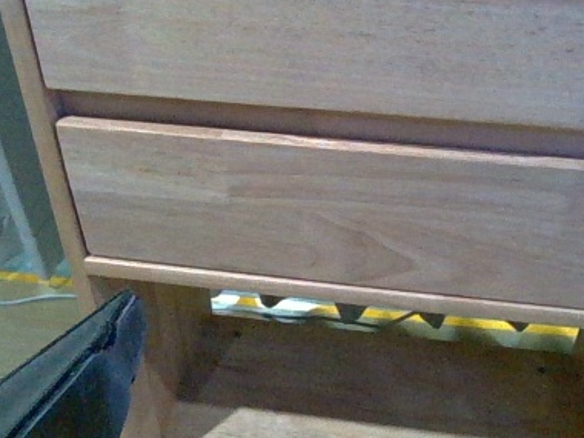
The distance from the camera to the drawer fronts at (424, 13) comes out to 37 cm.
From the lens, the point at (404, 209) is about 45 cm away.
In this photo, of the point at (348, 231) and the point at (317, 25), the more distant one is the point at (348, 231).
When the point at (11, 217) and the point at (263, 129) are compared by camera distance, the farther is the point at (11, 217).
